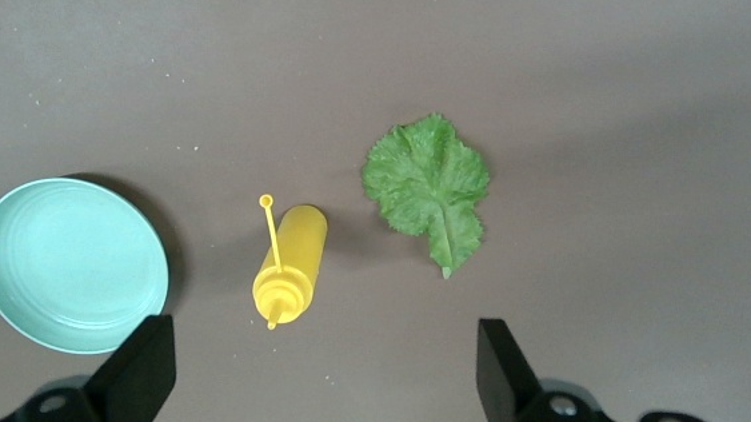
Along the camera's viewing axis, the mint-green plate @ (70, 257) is 54.8 cm out.
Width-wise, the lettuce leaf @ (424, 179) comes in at 14.7 cm.
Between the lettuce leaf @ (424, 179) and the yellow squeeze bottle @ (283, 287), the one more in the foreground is the yellow squeeze bottle.
